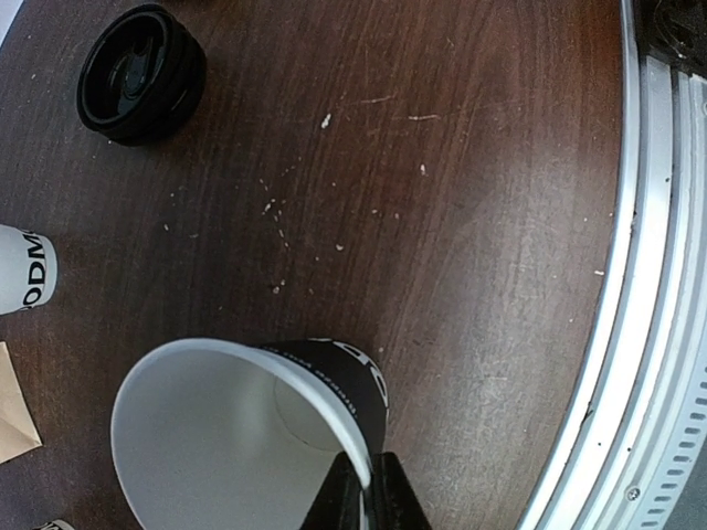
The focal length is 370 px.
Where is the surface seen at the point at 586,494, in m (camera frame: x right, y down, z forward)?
(0.146, 0.143, 0.185)

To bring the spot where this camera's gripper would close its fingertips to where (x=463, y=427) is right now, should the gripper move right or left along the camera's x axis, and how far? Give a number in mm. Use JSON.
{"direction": "right", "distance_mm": 57}

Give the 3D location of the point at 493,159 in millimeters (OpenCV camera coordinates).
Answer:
(74, -66, 195)

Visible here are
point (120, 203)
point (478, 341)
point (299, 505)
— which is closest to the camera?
point (299, 505)

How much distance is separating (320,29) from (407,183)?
0.12 m

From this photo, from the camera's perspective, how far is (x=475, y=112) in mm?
196

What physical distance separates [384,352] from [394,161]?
107 millimetres

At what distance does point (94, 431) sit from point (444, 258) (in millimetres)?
302

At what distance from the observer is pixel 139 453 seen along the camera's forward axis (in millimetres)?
99

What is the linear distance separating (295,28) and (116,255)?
0.665 ft

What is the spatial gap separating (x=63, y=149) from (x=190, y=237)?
0.573 ft

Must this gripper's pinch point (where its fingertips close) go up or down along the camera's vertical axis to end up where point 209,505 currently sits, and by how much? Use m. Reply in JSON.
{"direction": "down", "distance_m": 0.033}

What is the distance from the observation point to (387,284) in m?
0.20

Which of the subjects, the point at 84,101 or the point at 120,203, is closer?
the point at 84,101

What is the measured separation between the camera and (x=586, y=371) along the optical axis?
188 millimetres

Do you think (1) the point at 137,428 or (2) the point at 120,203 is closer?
(1) the point at 137,428

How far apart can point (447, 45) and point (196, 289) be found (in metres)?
0.22

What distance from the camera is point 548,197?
19.1 cm

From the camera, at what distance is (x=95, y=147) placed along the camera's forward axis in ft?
0.76

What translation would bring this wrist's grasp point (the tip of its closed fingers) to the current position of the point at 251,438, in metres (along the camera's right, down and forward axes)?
(-0.053, 0.023, 0.064)

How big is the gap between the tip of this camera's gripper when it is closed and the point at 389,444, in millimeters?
120

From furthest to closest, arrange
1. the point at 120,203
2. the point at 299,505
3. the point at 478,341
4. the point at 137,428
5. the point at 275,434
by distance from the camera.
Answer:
1. the point at 120,203
2. the point at 478,341
3. the point at 275,434
4. the point at 299,505
5. the point at 137,428

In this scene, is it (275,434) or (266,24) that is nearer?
(275,434)

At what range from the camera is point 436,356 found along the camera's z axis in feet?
0.66

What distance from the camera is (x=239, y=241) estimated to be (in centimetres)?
21.4

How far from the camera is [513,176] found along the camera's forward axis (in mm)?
194

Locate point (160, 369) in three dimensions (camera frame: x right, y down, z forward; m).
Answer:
(-0.062, 0.028, 0.099)
